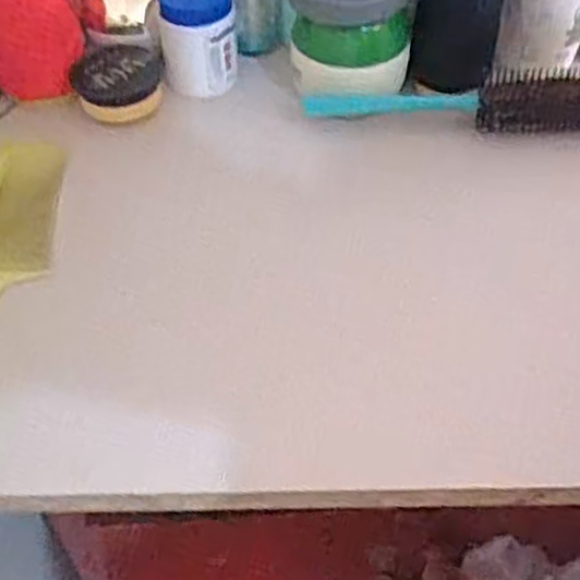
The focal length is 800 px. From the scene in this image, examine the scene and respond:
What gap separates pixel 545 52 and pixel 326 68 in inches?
6.09

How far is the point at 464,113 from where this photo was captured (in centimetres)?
52.3

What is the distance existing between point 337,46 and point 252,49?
86 mm

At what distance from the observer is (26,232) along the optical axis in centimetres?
47.5

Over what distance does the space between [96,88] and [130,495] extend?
279mm

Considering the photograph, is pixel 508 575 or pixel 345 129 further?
pixel 345 129

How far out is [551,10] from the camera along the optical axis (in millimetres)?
535

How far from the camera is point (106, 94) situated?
0.523m

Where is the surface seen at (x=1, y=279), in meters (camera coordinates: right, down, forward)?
(-0.161, -0.006, 0.448)

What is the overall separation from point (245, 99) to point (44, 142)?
134 millimetres

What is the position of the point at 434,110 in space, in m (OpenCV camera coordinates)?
(0.091, -0.112, 0.522)

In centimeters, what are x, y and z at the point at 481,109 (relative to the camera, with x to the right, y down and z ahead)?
(11.9, -11.2, 51.8)

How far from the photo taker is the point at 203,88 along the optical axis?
0.560 meters

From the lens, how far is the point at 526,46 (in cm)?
56.7

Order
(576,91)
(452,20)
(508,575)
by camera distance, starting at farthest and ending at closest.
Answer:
(452,20)
(576,91)
(508,575)

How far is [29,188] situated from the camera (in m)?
0.499

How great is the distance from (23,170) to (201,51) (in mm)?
138

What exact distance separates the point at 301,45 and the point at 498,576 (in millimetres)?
351

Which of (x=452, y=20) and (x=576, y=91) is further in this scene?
(x=452, y=20)

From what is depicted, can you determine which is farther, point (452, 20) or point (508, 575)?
point (452, 20)

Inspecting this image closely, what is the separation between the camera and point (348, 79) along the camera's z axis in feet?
1.745

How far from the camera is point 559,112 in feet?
1.684

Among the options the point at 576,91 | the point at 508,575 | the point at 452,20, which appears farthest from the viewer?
the point at 452,20
